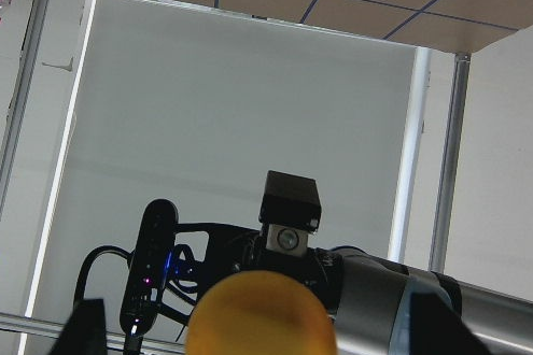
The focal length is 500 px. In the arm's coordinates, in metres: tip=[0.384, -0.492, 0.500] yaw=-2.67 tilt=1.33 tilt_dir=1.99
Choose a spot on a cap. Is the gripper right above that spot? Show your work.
Cap: at (264, 332)
Going straight down, the gripper lands: above the image
Error right in the image ~ 0.001 m
Error up in the image ~ 0.024 m (measured in the arm's xy plane; from this camera angle, the point appears below the landing spot)
Image right, in the arm's axes = (cos(yaw), sin(yaw)) = (cos(-2.67), sin(-2.67)) = (-0.891, -0.454)
Image up, in the arm's axes = (-sin(yaw), cos(yaw)) = (0.454, -0.891)
Move = error right * image right + error up * image up = 0.001 * (-0.891, -0.454) + 0.024 * (0.454, -0.891) = (0.010, -0.022) m
New position = tip + move = (0.384, -0.492) + (0.010, -0.022) = (0.394, -0.514) m
Length of the move = sqrt(0.010**2 + (-0.022)**2) = 0.024 m
Lined up (within 0.02 m)? 0.024 >= 0.02, so no
